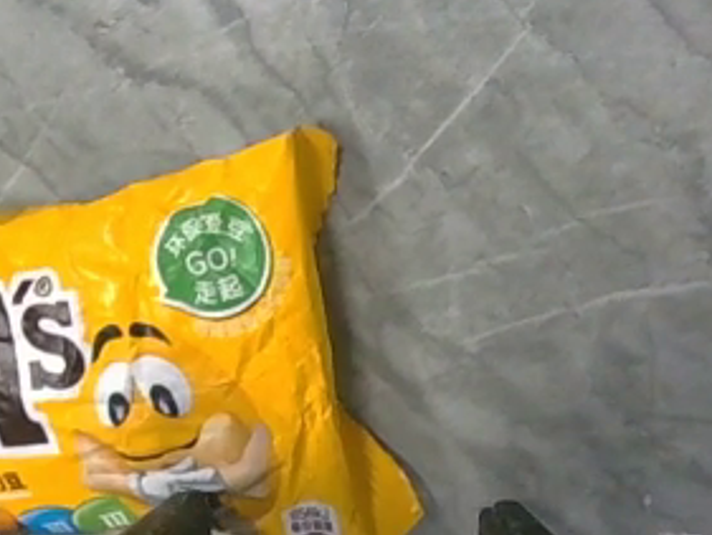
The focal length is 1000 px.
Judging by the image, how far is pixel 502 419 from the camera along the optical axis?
0.472 ft

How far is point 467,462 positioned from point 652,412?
1.16 inches

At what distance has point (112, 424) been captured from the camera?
138mm

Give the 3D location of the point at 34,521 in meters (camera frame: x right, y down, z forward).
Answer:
(-0.050, 0.039, 0.152)

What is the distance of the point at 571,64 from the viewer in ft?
0.399

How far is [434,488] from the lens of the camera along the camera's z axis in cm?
15.3

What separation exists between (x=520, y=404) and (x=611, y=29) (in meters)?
0.053

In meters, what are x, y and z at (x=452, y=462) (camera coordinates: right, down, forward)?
(0.015, 0.030, 0.150)

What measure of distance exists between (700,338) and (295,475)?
5.8 cm

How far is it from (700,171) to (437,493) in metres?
0.064

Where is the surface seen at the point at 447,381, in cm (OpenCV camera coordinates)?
(1.3, 1.7, 14.5)

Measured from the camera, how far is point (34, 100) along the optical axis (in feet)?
0.494

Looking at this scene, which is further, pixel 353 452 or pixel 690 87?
pixel 353 452

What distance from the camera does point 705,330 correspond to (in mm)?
128

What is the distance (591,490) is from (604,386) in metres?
0.018

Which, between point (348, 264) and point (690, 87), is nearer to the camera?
point (690, 87)

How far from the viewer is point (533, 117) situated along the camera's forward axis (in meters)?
0.126

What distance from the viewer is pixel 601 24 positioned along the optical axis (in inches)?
4.67

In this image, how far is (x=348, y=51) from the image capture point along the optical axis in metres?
0.131

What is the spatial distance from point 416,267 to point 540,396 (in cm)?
2.6
